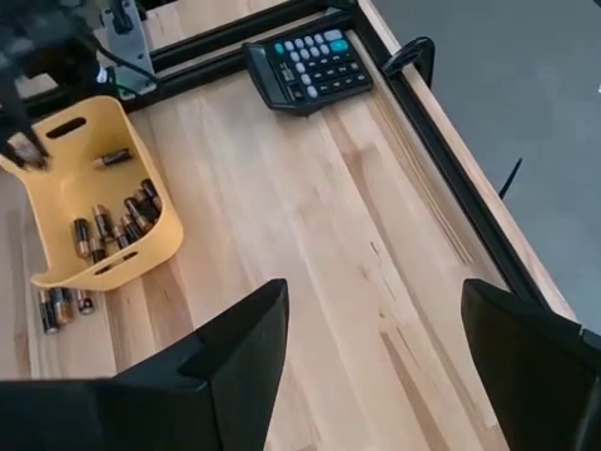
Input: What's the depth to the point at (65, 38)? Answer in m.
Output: Maybe 0.35 m.
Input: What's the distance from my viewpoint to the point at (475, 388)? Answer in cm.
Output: 37 cm or so.
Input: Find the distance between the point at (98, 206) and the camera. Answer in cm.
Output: It's roughly 52 cm from the lens.
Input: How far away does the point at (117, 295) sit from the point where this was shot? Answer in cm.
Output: 47 cm, roughly.
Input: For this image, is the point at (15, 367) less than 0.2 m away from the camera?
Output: no
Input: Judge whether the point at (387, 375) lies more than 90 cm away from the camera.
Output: no
